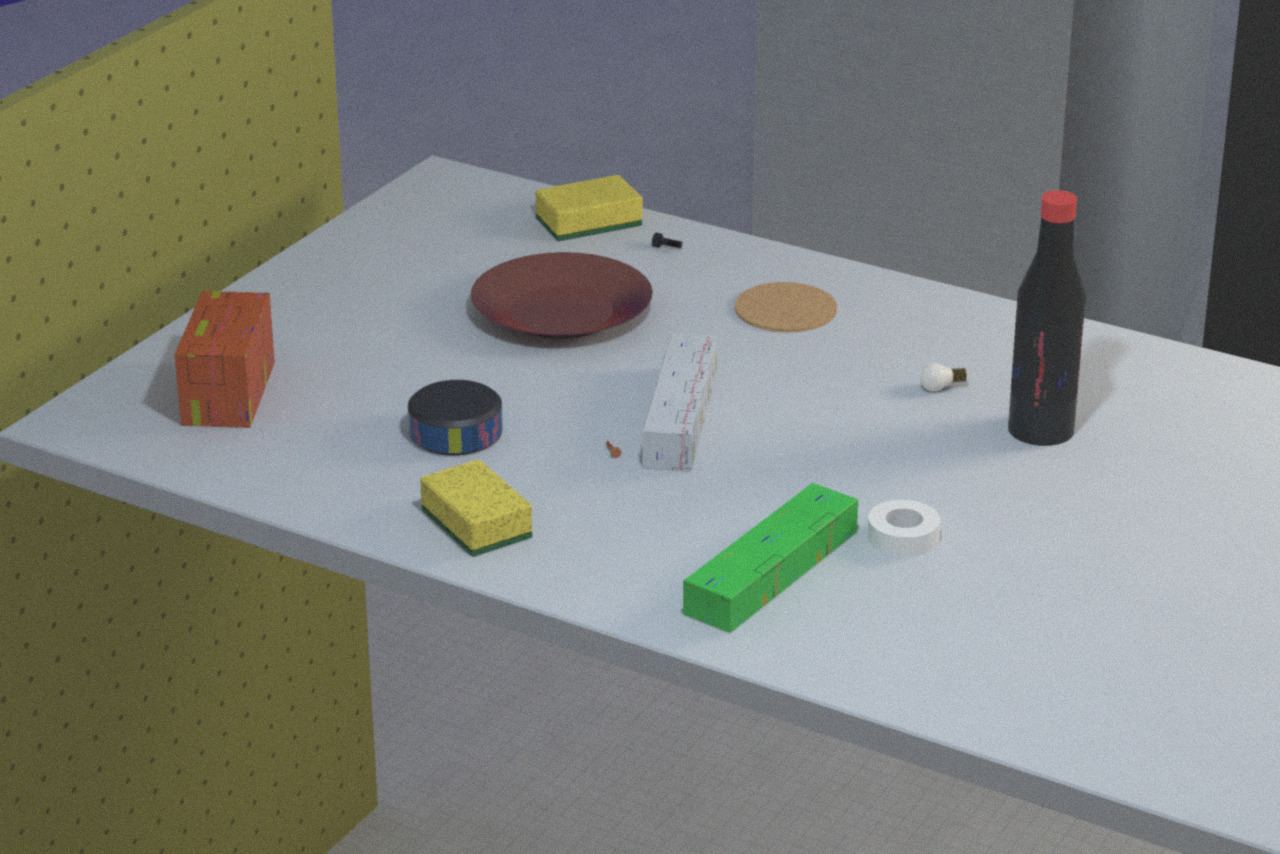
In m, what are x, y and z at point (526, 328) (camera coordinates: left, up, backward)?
(0.109, 0.095, -2.750)

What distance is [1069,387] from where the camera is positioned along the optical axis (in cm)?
254.2

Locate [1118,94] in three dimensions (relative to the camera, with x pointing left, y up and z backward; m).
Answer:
(-0.692, 0.481, -4.143)

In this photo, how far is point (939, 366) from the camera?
2.64m

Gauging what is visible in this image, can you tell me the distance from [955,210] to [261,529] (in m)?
1.88

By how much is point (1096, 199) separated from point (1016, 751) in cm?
212.5

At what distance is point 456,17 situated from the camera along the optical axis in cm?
598.5

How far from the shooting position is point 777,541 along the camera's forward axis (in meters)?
2.36

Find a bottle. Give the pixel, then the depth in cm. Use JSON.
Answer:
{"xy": [1048, 332], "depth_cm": 250.8}

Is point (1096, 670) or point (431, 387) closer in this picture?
point (1096, 670)

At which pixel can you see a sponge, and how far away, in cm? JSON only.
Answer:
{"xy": [476, 507], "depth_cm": 241.0}

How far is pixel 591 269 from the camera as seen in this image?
111.78 inches

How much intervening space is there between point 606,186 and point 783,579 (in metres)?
0.73

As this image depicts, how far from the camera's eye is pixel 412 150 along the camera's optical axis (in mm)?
5400

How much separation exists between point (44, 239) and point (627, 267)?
1.866 ft

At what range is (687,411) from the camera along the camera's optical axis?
2.54 meters

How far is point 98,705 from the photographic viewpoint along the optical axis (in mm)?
3058

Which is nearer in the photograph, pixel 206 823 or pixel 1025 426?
pixel 1025 426

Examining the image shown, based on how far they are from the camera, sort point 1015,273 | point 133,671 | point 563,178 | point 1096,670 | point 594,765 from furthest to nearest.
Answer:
point 563,178 > point 1015,273 > point 594,765 > point 133,671 > point 1096,670
